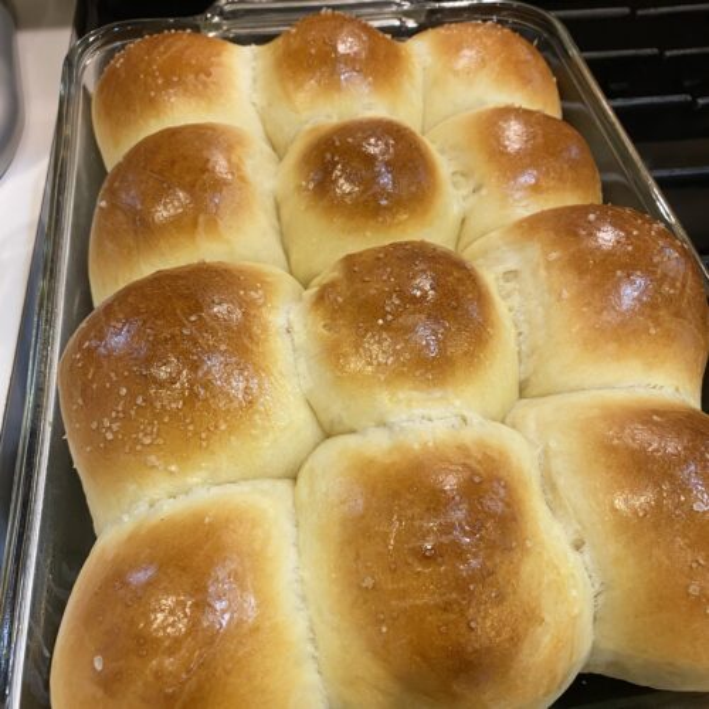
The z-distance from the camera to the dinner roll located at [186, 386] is 32.8cm.
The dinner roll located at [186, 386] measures 8.0cm across.
